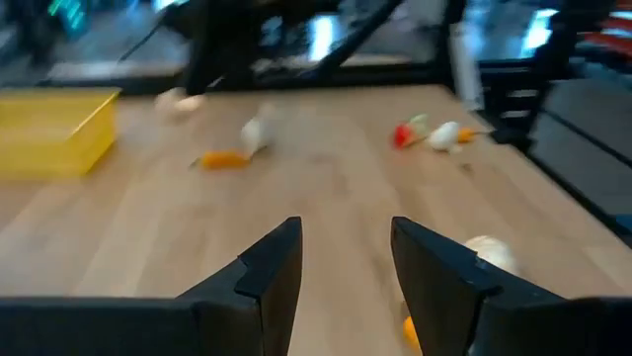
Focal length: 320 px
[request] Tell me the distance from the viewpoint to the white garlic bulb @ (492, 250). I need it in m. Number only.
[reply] 0.225
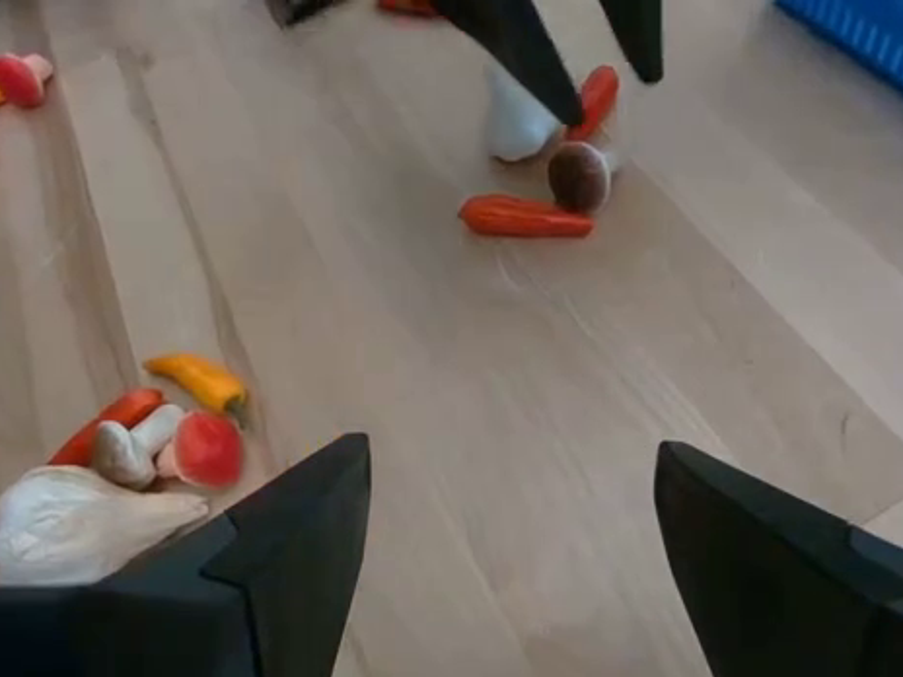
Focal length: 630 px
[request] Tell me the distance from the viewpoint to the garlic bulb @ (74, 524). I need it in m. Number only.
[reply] 0.206
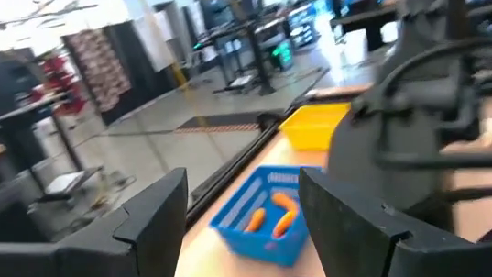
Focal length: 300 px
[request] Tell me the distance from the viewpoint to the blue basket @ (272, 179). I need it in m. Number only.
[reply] 0.481
